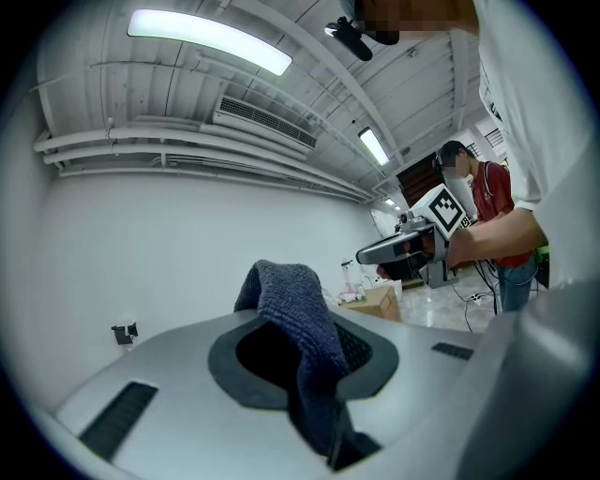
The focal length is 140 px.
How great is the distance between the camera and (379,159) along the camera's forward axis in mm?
2168

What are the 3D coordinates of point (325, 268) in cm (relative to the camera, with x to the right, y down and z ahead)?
(38.7, 47.8, 212.2)

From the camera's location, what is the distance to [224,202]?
1.46 metres

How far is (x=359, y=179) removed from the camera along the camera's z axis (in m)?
3.38

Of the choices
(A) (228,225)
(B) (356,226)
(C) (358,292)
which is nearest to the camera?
(A) (228,225)

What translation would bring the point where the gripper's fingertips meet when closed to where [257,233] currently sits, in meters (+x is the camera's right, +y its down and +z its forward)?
(-0.509, -0.096, 1.490)

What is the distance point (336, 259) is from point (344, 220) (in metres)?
1.18

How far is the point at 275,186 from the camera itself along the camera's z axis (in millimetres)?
2104

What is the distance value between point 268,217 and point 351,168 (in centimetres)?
224.6

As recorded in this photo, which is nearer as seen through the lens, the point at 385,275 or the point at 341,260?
the point at 385,275

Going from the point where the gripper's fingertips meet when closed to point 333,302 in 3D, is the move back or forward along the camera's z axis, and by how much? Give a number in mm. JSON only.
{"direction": "forward", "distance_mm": 1363}

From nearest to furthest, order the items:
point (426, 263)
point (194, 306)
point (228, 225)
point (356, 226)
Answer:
point (426, 263) → point (194, 306) → point (228, 225) → point (356, 226)

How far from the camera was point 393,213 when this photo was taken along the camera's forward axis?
5.03 meters

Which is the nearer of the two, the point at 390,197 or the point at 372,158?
the point at 372,158

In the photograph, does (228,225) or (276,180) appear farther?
(276,180)

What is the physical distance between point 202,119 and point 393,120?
264.6 centimetres

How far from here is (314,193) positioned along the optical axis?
9.107 ft

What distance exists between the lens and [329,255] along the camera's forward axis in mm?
2305

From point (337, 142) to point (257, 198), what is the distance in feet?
5.19

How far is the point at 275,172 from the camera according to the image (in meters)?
1.93

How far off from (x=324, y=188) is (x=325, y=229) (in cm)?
90.2

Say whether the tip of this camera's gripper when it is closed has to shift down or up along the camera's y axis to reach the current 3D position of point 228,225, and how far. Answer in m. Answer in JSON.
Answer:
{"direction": "up", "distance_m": 0.181}

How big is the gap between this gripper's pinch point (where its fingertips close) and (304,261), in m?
1.82

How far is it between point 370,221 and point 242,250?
4439 mm

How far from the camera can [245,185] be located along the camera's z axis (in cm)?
173.9

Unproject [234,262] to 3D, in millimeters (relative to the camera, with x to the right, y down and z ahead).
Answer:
(-645, 241, 1306)

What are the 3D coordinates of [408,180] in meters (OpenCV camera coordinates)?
(3.096, -1.645, 3.329)
